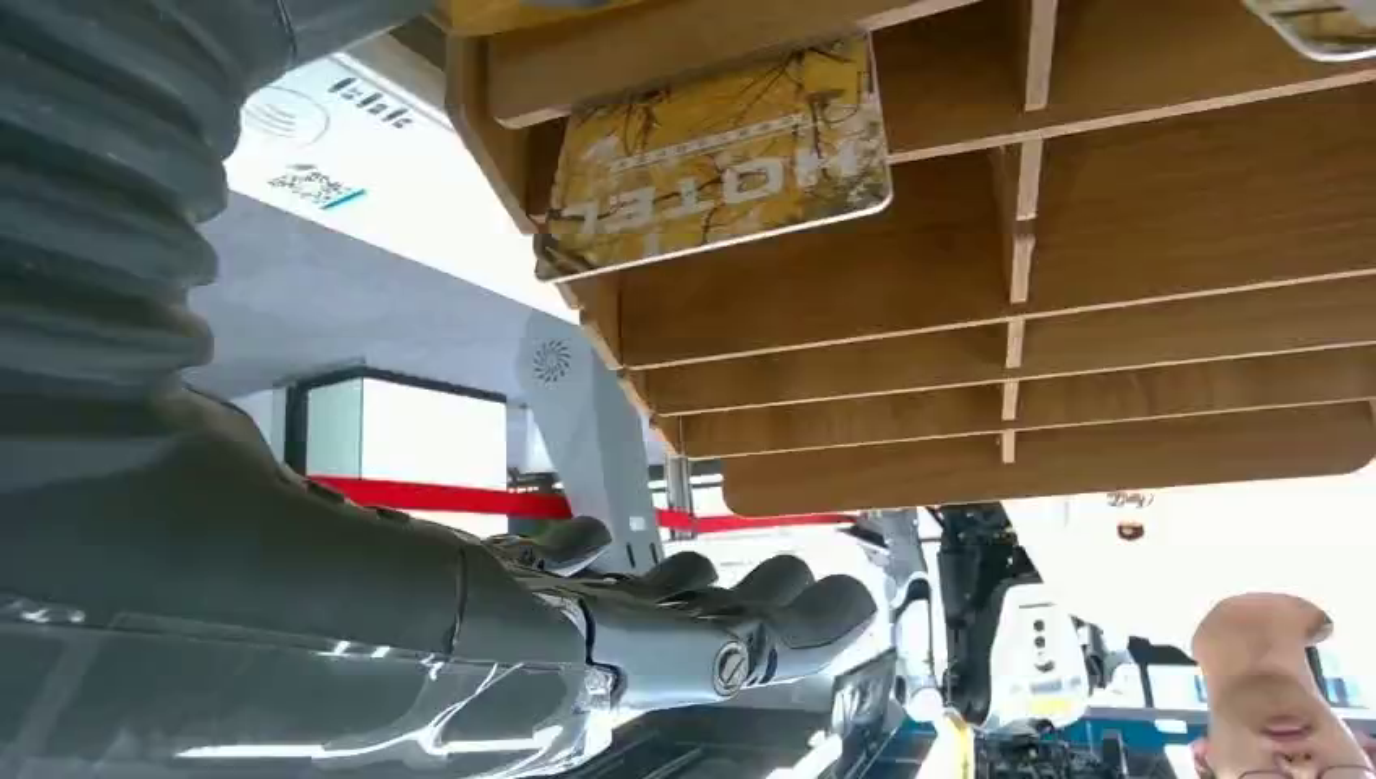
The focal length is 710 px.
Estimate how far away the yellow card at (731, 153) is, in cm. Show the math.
True size ≈ 5.5 cm
Endpoints: (548, 195), (882, 119)
Size in pixels = √((882 − 548)² + (195 − 119)²) = 343 px
Depth = focal length × true size ÷ size in pixels = 710 × 5.5 ÷ 343 = 11.4 cm
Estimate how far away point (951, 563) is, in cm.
194.3
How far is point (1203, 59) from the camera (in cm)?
11.5
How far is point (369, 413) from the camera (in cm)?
326.9
